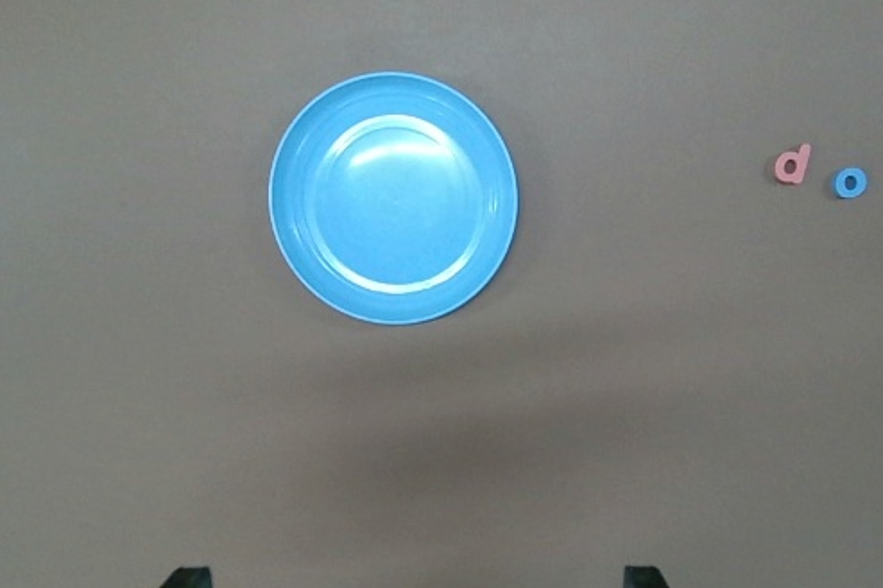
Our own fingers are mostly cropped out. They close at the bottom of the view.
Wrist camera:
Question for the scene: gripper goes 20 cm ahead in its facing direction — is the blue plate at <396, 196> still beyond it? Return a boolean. True
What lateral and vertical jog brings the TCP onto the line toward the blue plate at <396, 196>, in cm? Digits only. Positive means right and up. [-4.6, 12.7]
